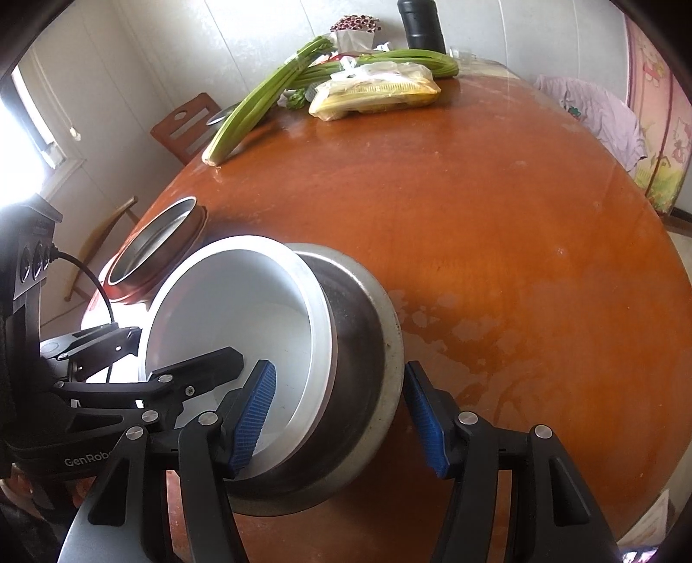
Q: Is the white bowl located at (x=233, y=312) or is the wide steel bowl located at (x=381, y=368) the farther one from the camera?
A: the white bowl
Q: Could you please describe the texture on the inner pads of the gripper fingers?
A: The blue pads have a finely ridged texture.
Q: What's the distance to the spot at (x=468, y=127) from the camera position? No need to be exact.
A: 11 inches
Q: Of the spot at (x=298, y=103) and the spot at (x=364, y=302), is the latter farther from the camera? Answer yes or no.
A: no
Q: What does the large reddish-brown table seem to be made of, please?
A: The table seems to be made of wood with a glossy finish.
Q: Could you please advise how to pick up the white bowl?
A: Grip it gently by the rim.
